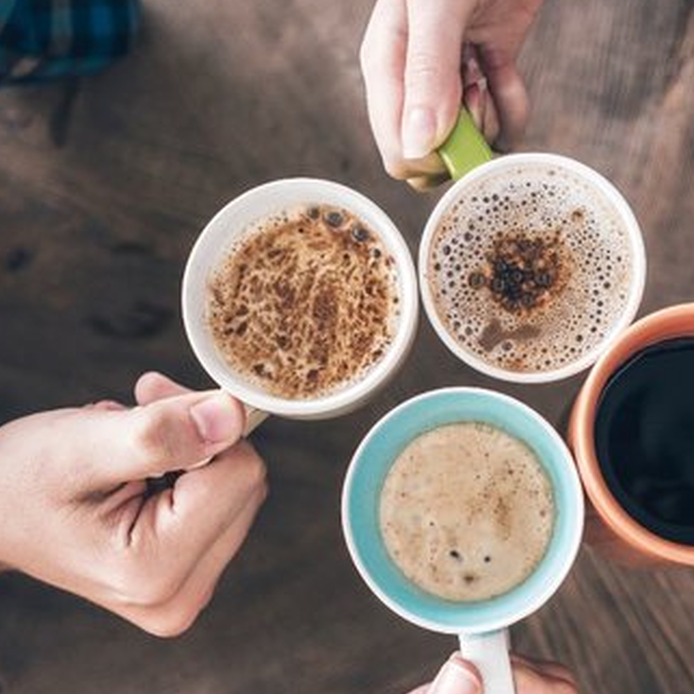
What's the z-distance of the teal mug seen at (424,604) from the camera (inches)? approximately 19.1 in
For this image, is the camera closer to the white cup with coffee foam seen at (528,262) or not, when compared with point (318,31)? yes
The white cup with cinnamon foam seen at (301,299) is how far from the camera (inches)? approximately 19.7 in
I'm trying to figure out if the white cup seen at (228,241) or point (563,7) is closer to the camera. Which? the white cup seen at (228,241)
